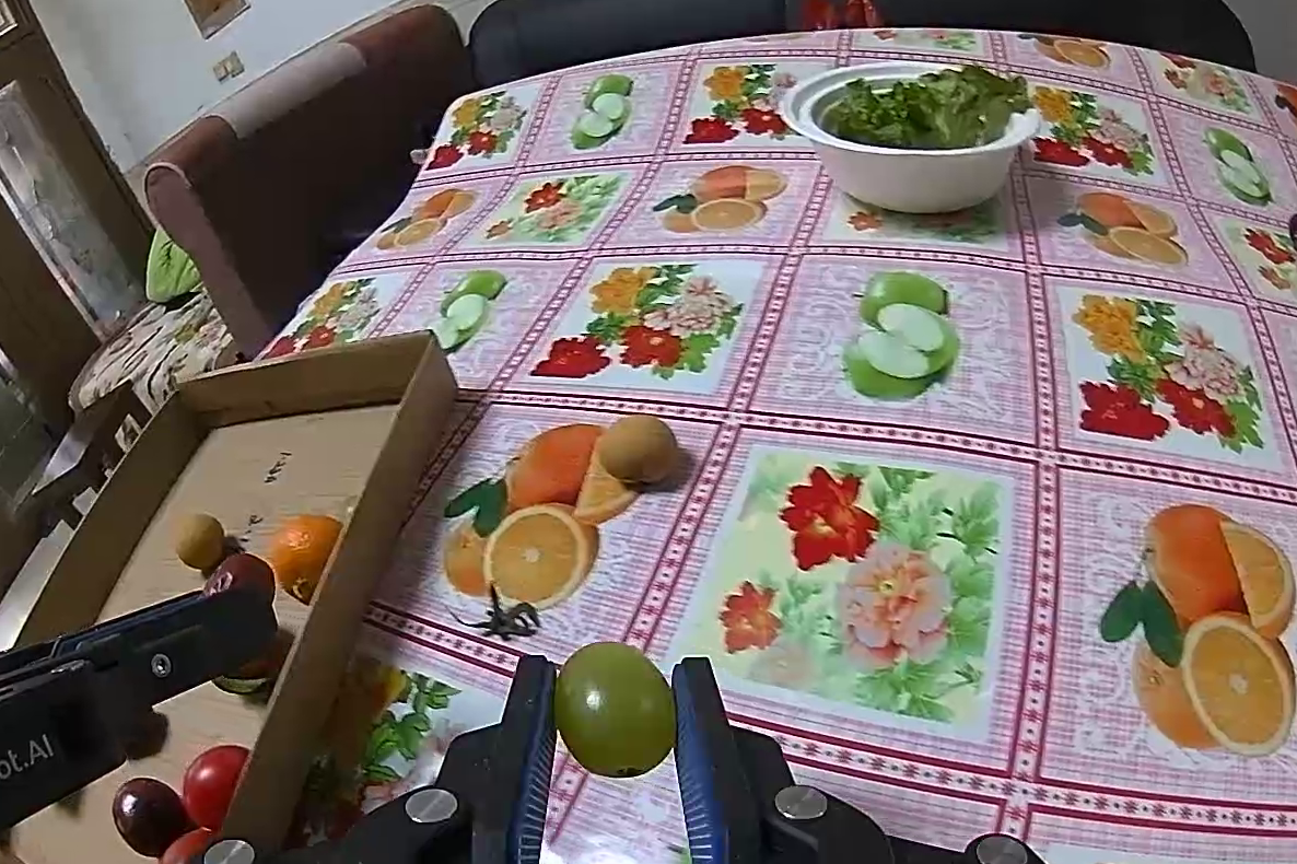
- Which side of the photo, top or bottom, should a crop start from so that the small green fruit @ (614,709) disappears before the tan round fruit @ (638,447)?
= bottom
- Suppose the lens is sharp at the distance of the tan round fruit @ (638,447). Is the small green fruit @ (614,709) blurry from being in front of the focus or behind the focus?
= in front of the focus
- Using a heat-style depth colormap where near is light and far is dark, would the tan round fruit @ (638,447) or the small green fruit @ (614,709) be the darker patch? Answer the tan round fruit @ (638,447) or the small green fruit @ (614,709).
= the tan round fruit
